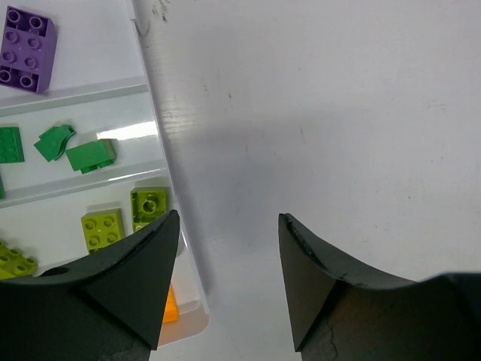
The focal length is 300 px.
**Question:** To move the lime brick at (102, 226) away from the middle of the image, do I slide it left or right?
**Answer:** Left.

**Question:** Reading the photo right to left like a line of Arabic text, do you come to the lime brick at (102, 226) after or before the photo's centre?
**Answer:** After.

